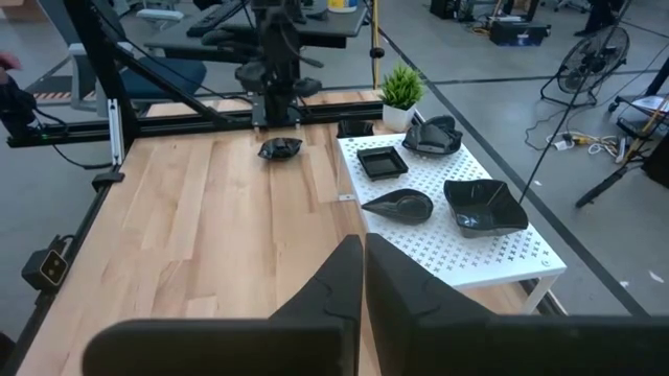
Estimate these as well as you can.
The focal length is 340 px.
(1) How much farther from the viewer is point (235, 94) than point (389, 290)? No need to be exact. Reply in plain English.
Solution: Point (235, 94) sits deeper in the scene than point (389, 290), by 96 cm.
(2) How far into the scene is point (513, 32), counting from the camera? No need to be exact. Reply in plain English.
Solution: Point (513, 32) appears at a camera distance of 385 cm.
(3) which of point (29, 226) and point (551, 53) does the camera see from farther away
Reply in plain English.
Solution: Comparing point (29, 226) with point (551, 53), the object at greater depth is point (551, 53).
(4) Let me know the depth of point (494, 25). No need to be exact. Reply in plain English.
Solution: Measured from the camera, point (494, 25) is 390 cm away.
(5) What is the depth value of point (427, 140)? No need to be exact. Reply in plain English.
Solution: Point (427, 140) lies at roughly 56 cm from the camera.
